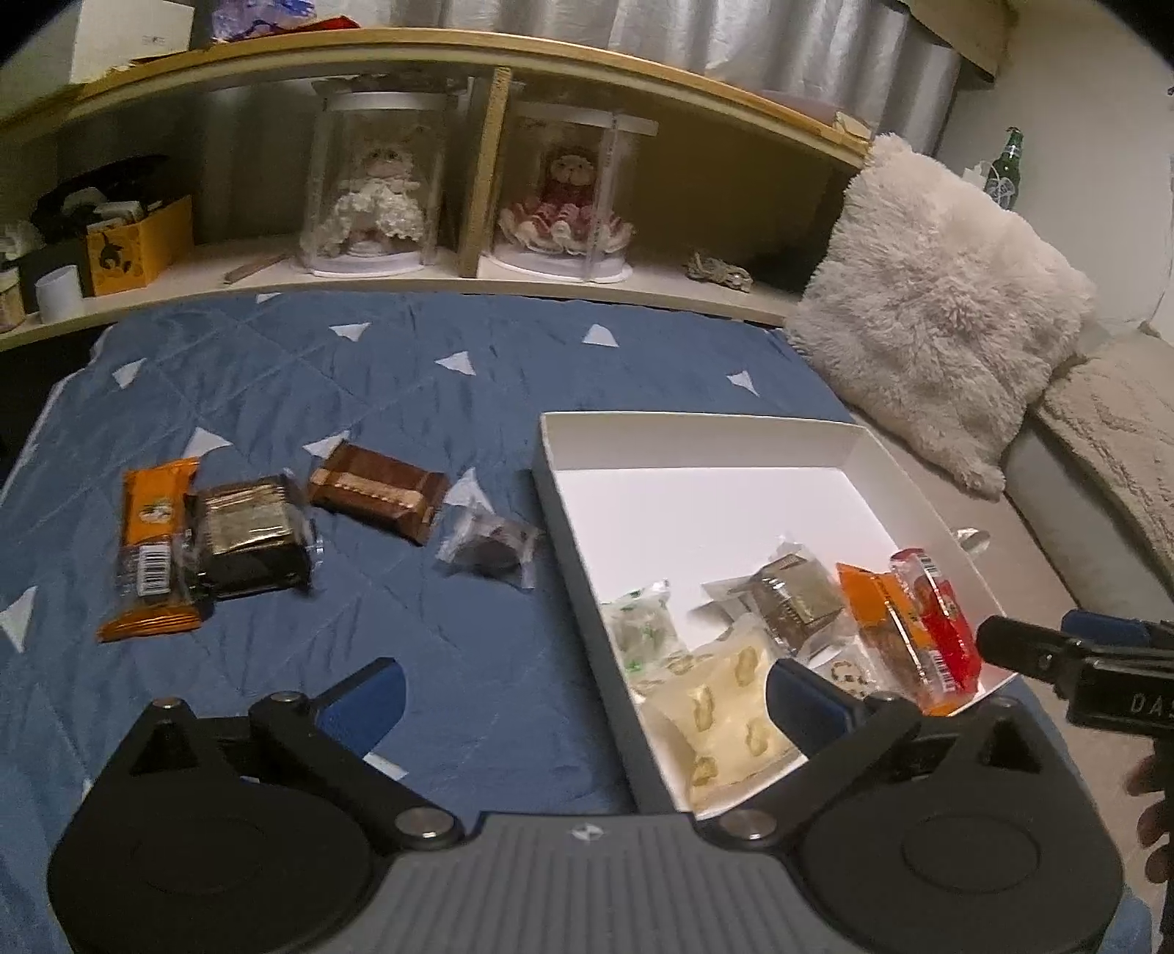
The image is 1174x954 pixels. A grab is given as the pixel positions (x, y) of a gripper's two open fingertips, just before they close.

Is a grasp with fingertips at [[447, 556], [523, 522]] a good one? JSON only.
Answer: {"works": false, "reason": "slips"}

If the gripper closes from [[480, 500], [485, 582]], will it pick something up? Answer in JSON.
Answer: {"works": true}

